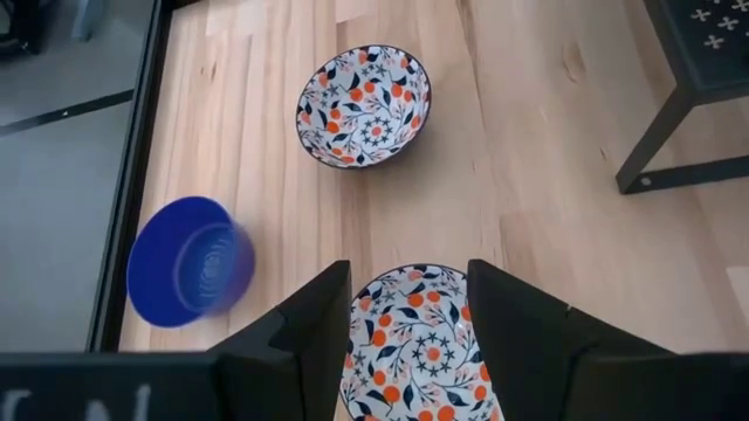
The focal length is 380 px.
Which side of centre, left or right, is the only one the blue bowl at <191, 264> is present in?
Left.
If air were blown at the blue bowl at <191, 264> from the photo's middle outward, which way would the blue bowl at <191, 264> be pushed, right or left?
Left.
